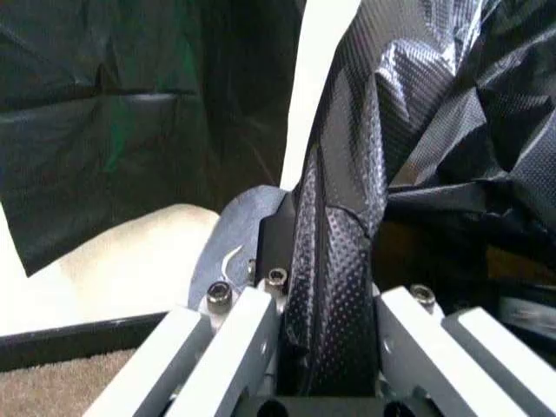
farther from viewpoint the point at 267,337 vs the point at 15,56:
The point at 15,56
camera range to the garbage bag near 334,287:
3 inches
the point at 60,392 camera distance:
16 inches
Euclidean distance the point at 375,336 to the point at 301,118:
12 inches
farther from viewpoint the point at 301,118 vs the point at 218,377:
The point at 301,118
